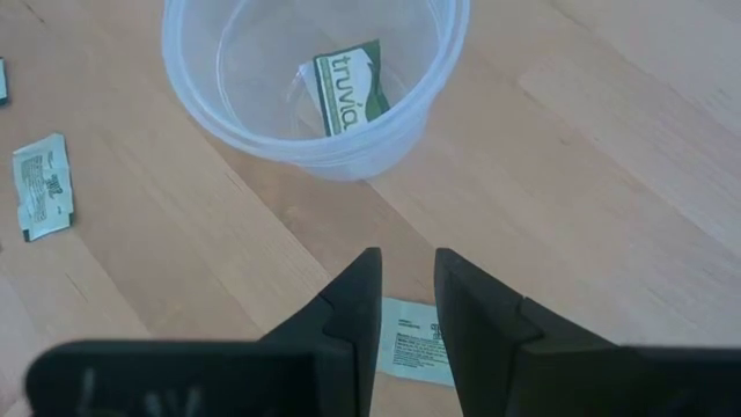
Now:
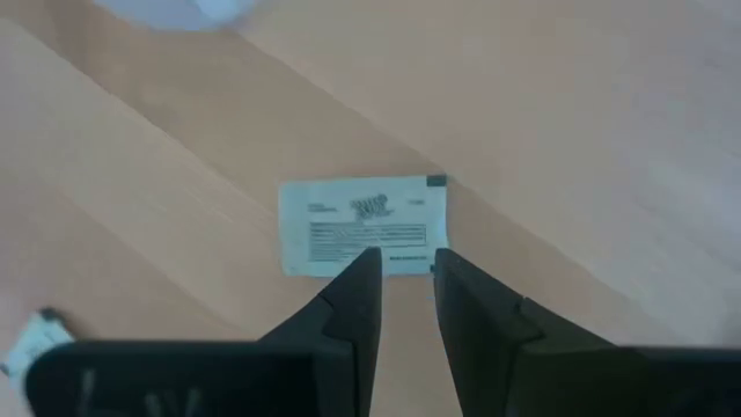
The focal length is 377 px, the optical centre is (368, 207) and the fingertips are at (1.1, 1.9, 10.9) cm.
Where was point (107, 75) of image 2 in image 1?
[265, 194]
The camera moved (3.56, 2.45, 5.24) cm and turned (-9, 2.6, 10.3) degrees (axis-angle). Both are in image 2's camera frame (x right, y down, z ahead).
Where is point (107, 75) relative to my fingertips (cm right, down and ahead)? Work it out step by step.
Match in image 1: (265, 194)
Lens distortion: small
With the camera's turn undone = (265, 194) rotated by (9, -2.6, -10.3) degrees = (239, 155)
Parallax in x = 239 - 107 = 132 px
Pixels from centre = 239 - 368 = -129 px
Depth = (focal length * move right - pixels from centre * move ahead) / parallax = (377 * 3.56 - (-129) * 5.24) / 132 = (1342.12 - (-675.96)) / 132 = 2018.08 / 132 = 15.3 cm
Right of the camera = (x - centre x) * depth / focal length = (107 - 368) * 15.3 / 377 = -10.6 cm
Down from the camera = (y - centre y) * depth / focal length = (75 - 207) * 15.3 / 377 = -5.4 cm
From the fingertips = (right, down, depth) - fingertips = (-10.6, -5.4, 15.3) - (1.1, 1.9, 10.9) = (-11.7, -7.3, 4.4) cm
Would the fingertips close on that exact spot? no
